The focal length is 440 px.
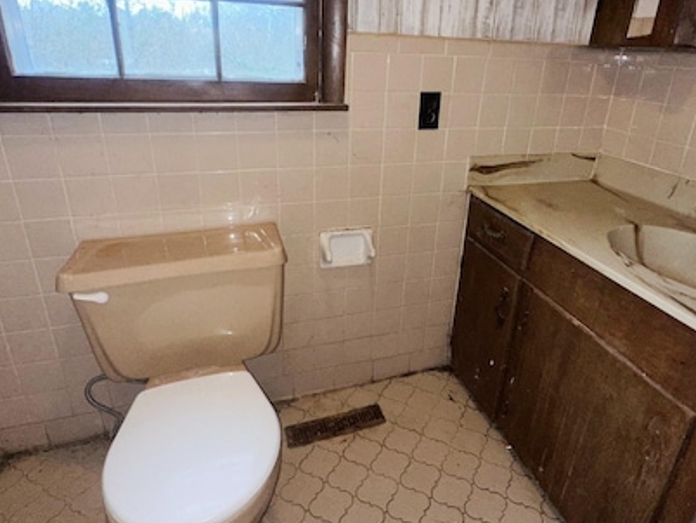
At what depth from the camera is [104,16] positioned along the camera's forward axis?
1.14 meters

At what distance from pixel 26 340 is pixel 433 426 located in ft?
4.60

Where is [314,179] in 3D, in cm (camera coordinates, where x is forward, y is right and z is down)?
(144, -11, -28)

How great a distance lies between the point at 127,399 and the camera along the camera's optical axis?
1.63 metres

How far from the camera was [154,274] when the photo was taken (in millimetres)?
1200

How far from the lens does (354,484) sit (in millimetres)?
1531

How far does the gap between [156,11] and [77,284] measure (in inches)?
29.5

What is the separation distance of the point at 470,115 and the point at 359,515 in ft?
4.44

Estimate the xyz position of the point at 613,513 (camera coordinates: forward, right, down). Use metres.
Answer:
(1.13, 0.67, 0.63)

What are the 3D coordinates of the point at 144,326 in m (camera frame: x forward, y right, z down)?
(1.26, -0.55, 0.17)

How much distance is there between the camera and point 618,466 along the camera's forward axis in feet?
3.59

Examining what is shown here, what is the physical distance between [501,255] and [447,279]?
352 millimetres

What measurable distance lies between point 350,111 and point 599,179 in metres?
1.05

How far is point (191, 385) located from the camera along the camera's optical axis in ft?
4.19

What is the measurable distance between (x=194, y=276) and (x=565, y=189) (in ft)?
4.34

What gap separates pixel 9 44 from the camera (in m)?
1.13

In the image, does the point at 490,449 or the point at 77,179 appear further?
the point at 490,449

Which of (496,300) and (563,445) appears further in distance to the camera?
(496,300)

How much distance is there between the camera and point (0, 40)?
111cm

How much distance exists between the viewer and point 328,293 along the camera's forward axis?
65.6 inches

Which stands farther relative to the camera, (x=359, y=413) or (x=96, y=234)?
(x=359, y=413)
